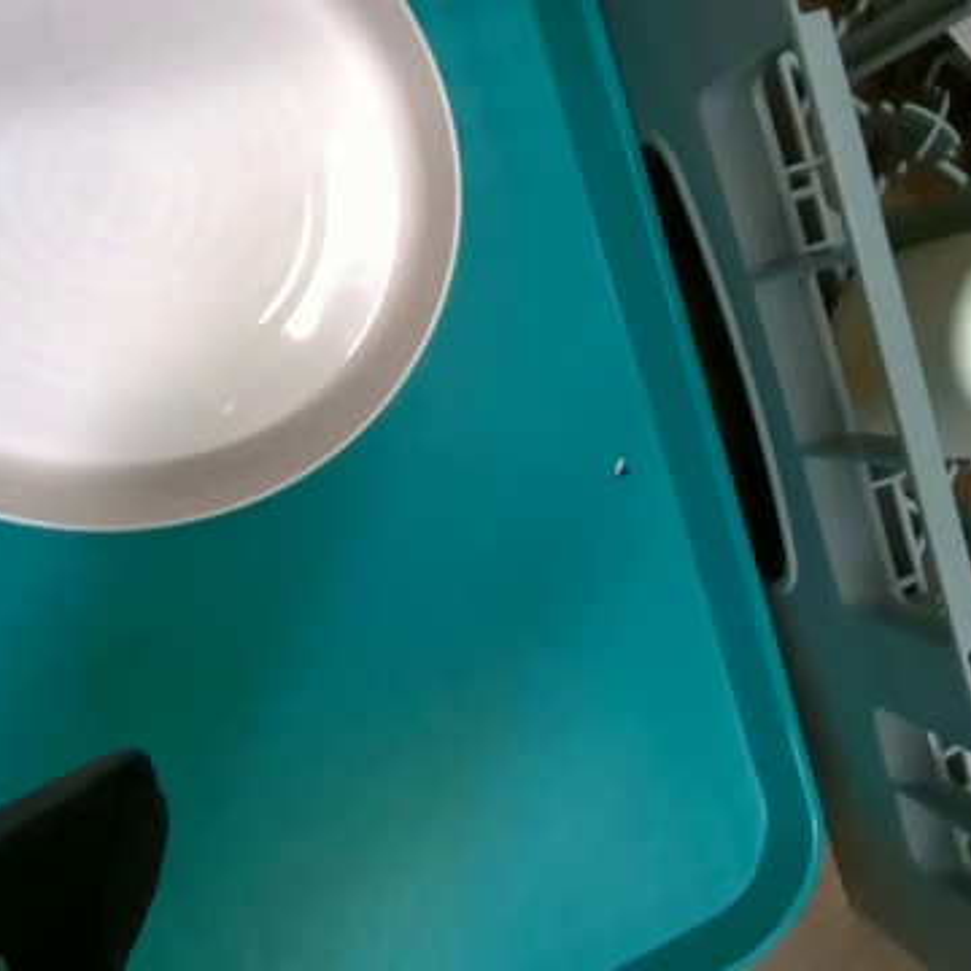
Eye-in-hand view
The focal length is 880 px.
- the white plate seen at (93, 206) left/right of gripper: left
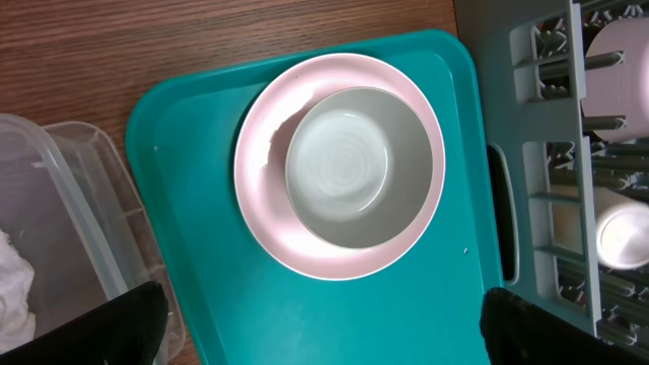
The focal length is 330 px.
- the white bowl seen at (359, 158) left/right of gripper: right
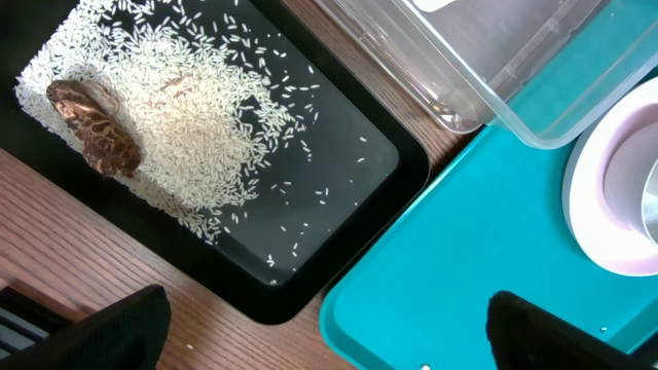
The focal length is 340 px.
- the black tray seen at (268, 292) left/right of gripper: left
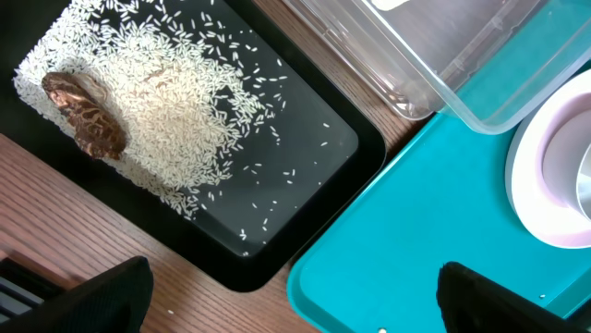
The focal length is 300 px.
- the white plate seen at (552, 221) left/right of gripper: right
